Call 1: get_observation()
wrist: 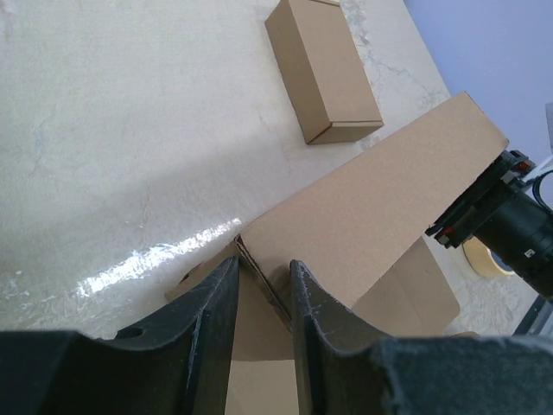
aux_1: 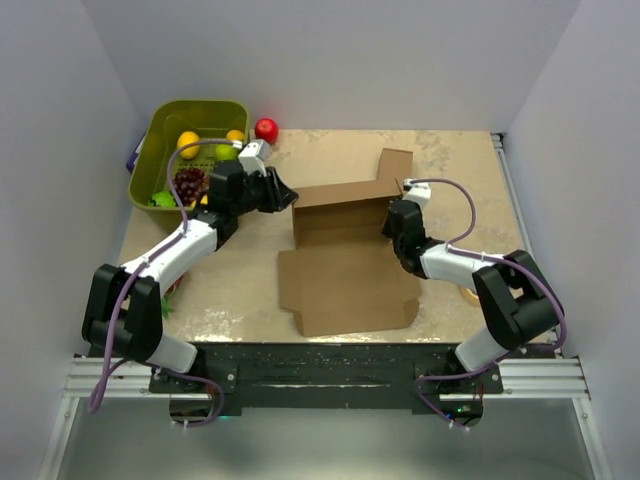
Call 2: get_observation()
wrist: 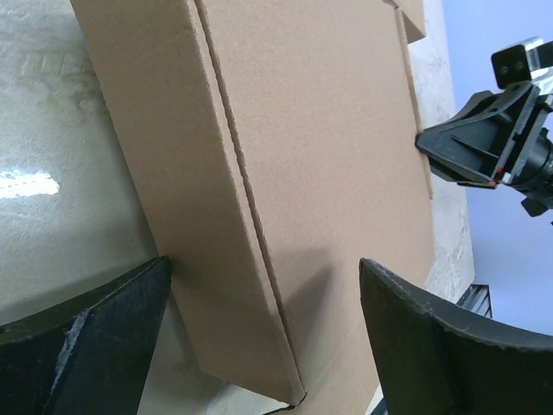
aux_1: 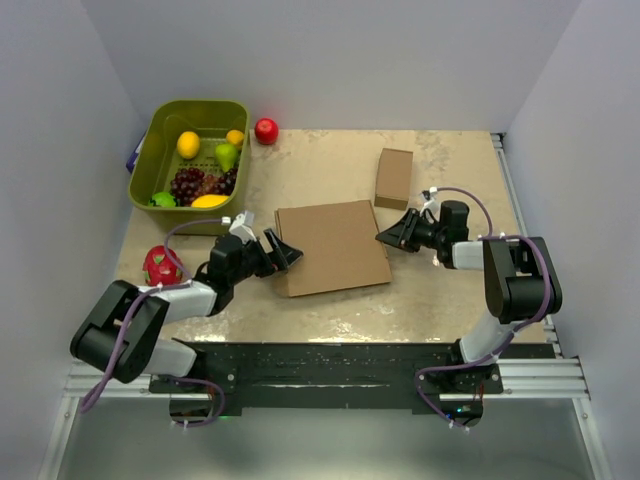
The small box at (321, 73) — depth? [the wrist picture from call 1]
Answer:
The depth is 39.7cm.
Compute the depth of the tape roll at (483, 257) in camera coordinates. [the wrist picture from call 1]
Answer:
I'd estimate 51.0cm.
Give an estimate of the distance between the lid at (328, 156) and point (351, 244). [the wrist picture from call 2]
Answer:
~5.0cm
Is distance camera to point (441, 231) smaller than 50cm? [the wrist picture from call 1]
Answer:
yes
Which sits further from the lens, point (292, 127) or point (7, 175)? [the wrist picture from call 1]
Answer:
I'd go with point (292, 127).
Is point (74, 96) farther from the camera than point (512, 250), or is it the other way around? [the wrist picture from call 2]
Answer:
That's point (512, 250).
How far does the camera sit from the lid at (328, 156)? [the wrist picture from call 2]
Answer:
About 17.2cm.
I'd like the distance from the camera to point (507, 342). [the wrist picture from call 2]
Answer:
I'd say 6.1cm.
